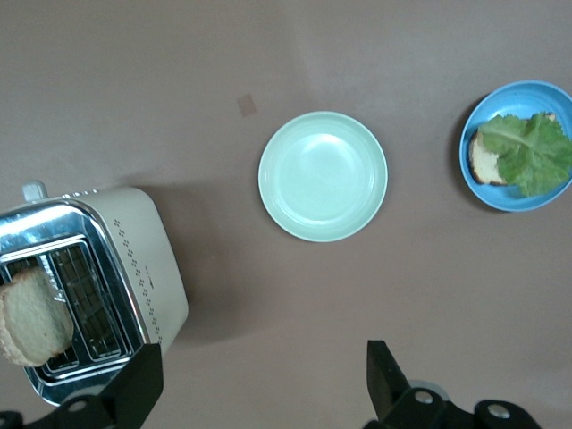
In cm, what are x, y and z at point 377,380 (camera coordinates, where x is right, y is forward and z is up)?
(3.4, 13.1, -6.1)

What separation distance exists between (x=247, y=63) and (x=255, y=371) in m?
0.514

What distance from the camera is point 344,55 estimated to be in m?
0.526

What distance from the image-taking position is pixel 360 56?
0.527 m

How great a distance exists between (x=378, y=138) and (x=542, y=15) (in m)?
0.303

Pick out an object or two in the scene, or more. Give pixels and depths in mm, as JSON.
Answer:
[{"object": "leaf", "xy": [533, 151], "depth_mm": 519}, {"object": "plate", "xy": [509, 201], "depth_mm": 553}]

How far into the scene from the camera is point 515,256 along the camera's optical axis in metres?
0.583

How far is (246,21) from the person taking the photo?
0.516 metres

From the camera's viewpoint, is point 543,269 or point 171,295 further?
point 543,269

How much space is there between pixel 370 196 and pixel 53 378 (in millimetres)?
489

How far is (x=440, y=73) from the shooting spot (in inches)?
20.99

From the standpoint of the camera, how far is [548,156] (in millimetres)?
523

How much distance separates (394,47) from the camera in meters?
0.526

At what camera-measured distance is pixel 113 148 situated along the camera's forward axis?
0.542 metres

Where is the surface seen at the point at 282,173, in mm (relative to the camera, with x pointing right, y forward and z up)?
(-9, 544, 69)

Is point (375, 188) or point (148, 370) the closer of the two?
point (148, 370)

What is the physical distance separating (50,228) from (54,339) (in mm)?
130

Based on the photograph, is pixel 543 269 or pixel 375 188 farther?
pixel 543 269
